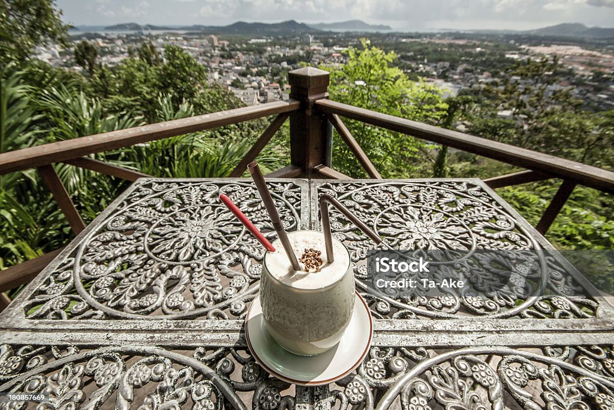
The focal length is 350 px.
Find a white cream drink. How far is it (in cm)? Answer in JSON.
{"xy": [307, 295], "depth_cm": 31.7}
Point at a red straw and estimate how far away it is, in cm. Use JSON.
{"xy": [247, 223], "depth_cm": 29.9}
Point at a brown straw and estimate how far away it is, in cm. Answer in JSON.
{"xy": [272, 212], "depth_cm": 28.8}
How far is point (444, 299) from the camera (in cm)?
47.5
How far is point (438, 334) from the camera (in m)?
0.43
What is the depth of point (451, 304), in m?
0.47
